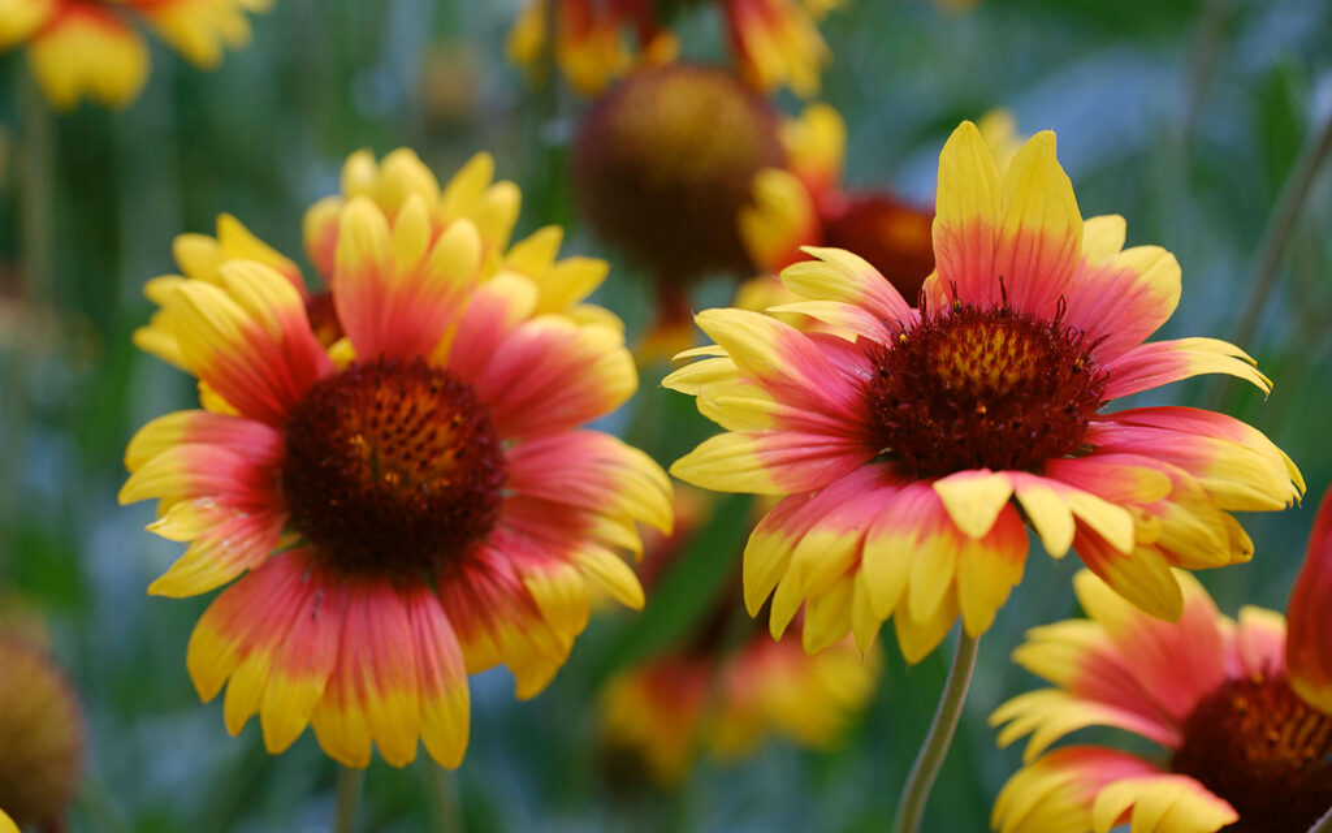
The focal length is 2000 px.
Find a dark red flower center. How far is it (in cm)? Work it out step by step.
Position in the image: (982, 391)
Edge pixels: (868, 401), (1105, 378)
Size in the image = sqrt((1105 - 868)**2 + (401 - 378)**2) = 238 px
True size ~ 2.8 cm
Distance = focal length * true size / size in the image = 2000 * 2.8 / 238 = 23.5 cm
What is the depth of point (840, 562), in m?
0.210
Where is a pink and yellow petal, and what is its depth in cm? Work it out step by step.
Position in the image: (1207, 454)
Edge pixels: (1103, 418), (1302, 490)
Size in the image = sqrt((1302 - 1103)**2 + (490 - 418)**2) = 212 px
True size ~ 2.3 cm
Distance = focal length * true size / size in the image = 2000 * 2.3 / 212 = 21.7 cm
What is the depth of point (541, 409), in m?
0.270
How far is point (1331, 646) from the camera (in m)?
0.214
